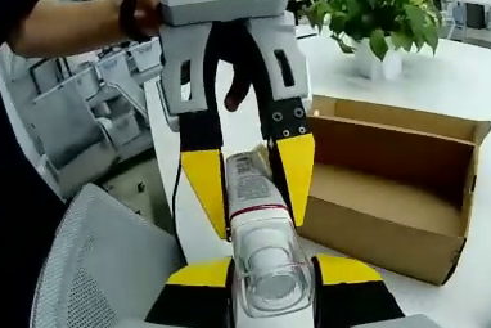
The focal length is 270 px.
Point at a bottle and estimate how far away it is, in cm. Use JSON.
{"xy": [270, 279], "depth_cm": 8.2}
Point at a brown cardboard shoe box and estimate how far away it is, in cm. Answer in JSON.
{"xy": [388, 183], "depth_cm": 38.1}
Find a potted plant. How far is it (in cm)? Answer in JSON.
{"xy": [382, 16], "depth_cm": 57.9}
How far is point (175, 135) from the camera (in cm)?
71.3
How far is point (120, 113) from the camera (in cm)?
227.5
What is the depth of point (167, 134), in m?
0.73
